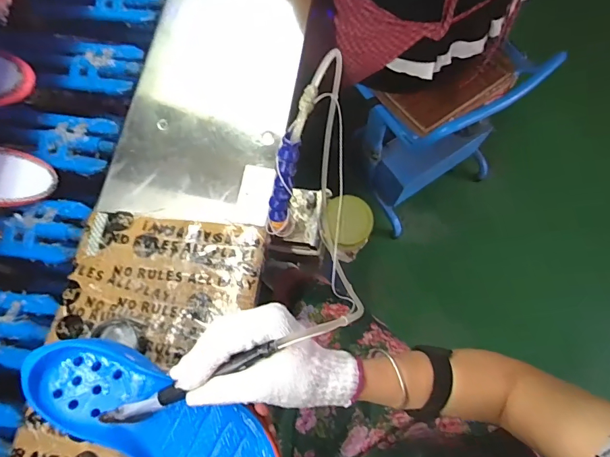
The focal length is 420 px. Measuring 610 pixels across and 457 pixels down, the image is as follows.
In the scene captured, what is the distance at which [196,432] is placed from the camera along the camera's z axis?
1.299 ft

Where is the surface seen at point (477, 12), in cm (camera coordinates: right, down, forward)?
(30.9, -38.7, 72.7)

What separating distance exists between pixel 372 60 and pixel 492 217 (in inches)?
39.52

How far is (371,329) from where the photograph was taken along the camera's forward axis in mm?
656

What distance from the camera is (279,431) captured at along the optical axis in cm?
58.6

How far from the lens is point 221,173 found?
594 millimetres

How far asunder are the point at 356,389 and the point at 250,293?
0.704 feet

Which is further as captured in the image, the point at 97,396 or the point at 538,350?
the point at 538,350

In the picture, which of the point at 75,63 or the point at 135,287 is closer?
the point at 135,287

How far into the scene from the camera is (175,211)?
22.68 inches

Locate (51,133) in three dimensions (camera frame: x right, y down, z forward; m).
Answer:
(-0.381, -0.144, 0.650)

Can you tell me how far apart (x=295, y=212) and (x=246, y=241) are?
0.10 metres

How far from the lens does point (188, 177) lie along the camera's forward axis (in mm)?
593

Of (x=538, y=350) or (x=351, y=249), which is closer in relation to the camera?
(x=351, y=249)

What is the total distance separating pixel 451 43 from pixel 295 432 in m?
0.72

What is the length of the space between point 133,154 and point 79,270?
176mm

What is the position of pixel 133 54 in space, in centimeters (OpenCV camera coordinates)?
(-28.2, -28.8, 70.4)

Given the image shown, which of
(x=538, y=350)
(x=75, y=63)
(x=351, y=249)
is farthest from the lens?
(x=538, y=350)

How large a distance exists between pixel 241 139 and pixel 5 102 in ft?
1.03

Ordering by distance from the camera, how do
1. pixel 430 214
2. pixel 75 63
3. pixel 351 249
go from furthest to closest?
pixel 430 214
pixel 75 63
pixel 351 249

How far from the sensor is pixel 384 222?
125.7 centimetres

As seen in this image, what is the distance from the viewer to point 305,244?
0.62 metres

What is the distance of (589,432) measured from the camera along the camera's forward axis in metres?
0.29
